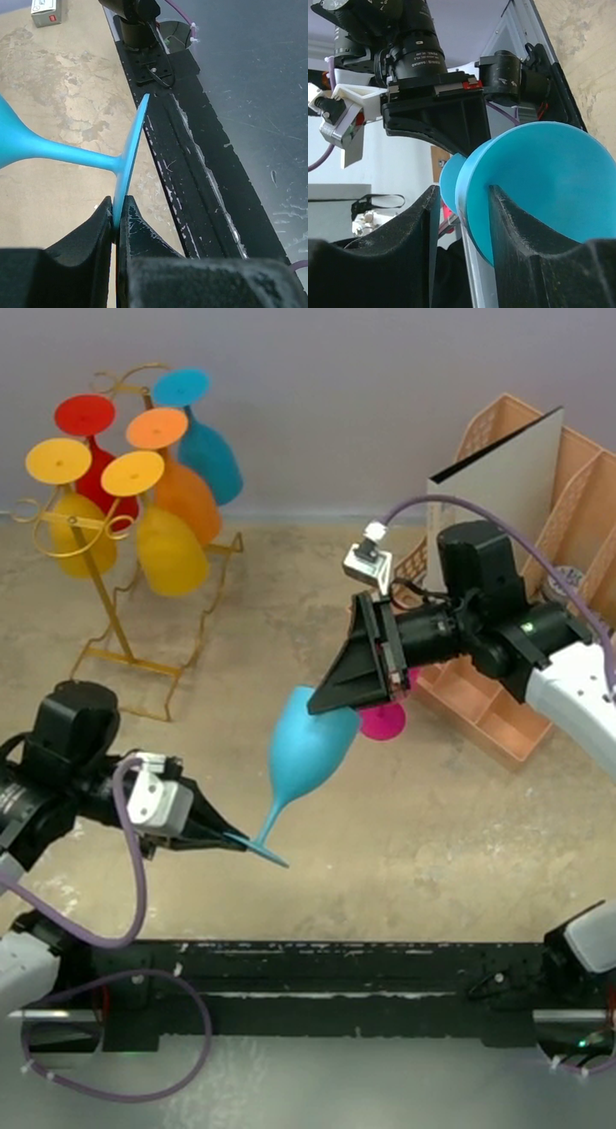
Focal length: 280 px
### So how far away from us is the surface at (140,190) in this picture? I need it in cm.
39.0 centimetres.

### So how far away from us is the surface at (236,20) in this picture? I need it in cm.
54.2 centimetres.

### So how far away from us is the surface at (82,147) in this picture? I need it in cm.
43.0 centimetres.

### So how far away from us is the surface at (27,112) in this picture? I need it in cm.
47.1 centimetres.

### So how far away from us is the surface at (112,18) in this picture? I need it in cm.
58.0 centimetres.

